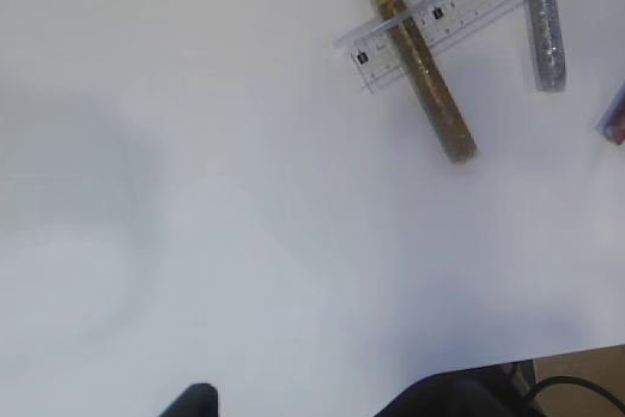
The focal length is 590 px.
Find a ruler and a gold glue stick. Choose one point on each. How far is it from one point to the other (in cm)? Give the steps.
Ruler: pixel (417, 30), depth ~ 32.9 cm
Gold glue stick: pixel (429, 89), depth ~ 33.3 cm
Difference across the image ~ 3.2 cm
Depth difference = 33.3 - 32.9 = 0.4 cm
Total distance = sqrt(difference across the image**2 + depth difference**2) = sqrt(3.2**2 + 0.4**2) = 3.2 cm
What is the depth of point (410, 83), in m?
0.339
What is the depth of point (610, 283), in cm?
37.6
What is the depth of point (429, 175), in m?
0.346
